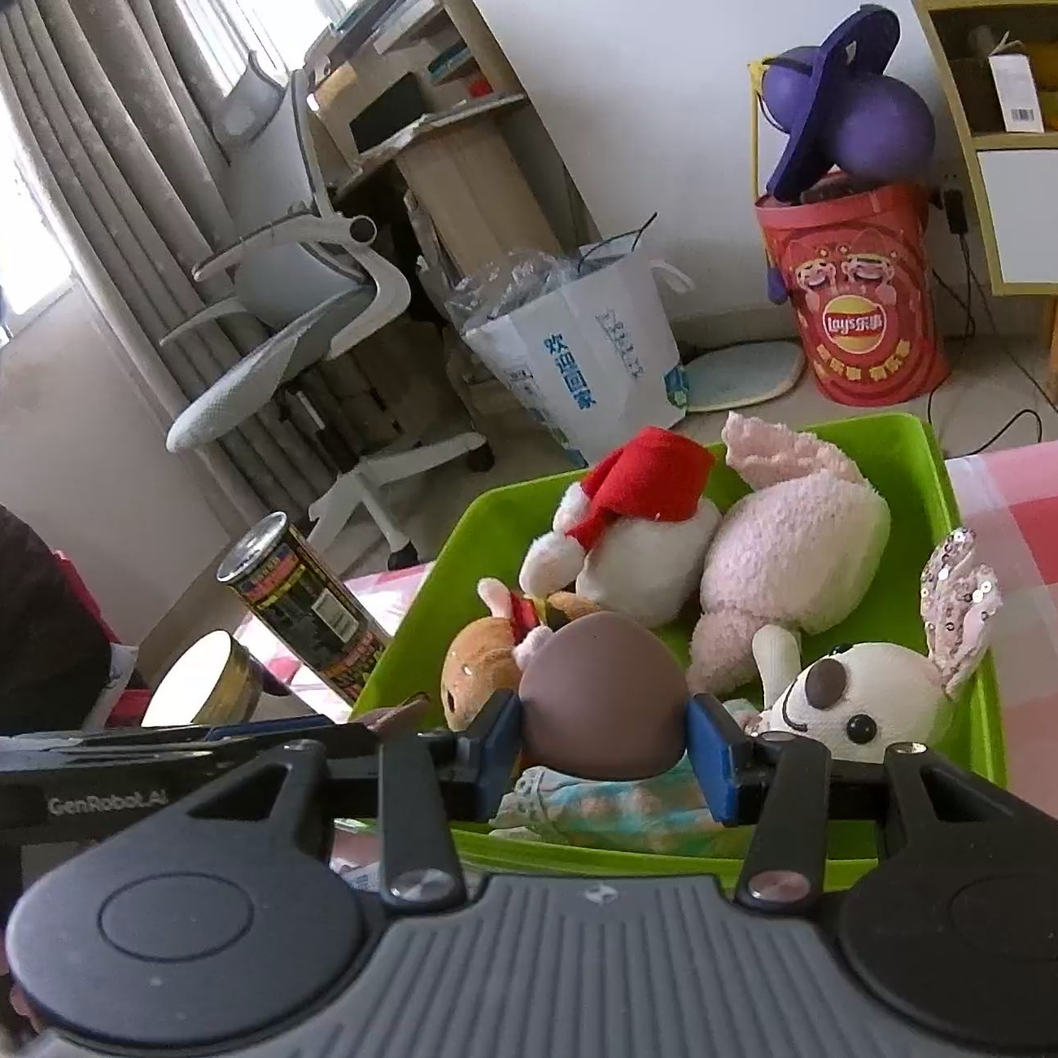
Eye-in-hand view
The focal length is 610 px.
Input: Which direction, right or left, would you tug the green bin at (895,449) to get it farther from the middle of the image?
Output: Right.
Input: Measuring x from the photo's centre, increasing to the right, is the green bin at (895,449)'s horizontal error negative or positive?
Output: Positive.
